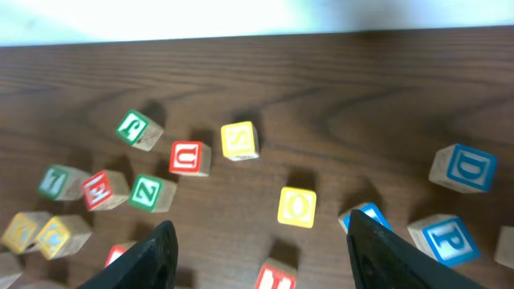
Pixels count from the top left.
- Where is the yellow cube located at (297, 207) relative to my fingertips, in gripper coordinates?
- It's 3.6 cm right, 7.0 cm down and 10.6 cm forward in the gripper's frame.
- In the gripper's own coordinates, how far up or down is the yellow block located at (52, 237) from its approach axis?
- It's 11.9 cm down.
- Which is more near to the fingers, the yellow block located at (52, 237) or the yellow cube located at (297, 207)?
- I'd say the yellow cube.
